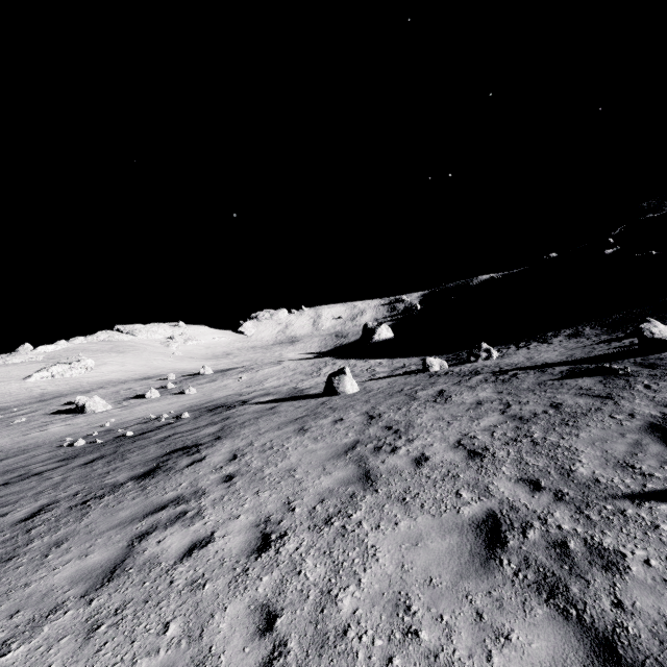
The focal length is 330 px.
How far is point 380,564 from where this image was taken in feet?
13.3

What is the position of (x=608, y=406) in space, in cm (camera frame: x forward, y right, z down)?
(732, 603, 161)

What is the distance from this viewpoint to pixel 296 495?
6078 millimetres

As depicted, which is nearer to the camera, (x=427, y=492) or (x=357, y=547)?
(x=357, y=547)

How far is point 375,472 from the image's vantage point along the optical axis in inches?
253

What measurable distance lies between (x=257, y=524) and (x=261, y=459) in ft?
9.70

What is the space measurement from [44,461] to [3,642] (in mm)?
11051

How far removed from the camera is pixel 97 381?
53.6 metres

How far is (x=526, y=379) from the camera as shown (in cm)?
1127

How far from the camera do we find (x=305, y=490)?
6.21 metres

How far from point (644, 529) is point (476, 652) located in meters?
2.55

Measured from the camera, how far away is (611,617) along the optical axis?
9.70 ft

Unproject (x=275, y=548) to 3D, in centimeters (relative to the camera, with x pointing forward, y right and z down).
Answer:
(464, -80, 299)

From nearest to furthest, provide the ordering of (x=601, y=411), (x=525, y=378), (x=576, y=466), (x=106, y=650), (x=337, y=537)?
1. (x=106, y=650)
2. (x=337, y=537)
3. (x=576, y=466)
4. (x=601, y=411)
5. (x=525, y=378)

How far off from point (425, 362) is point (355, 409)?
29.5 ft

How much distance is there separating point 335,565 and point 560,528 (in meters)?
2.81

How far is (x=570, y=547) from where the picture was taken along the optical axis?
3791mm

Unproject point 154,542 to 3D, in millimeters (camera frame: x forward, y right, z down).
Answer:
(5246, -2812, 3287)

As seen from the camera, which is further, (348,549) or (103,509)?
(103,509)

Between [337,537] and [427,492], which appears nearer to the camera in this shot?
[337,537]

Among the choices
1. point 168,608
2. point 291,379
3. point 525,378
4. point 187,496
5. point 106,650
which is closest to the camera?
point 106,650

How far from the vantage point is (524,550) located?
152 inches

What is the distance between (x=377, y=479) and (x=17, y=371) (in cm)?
7454
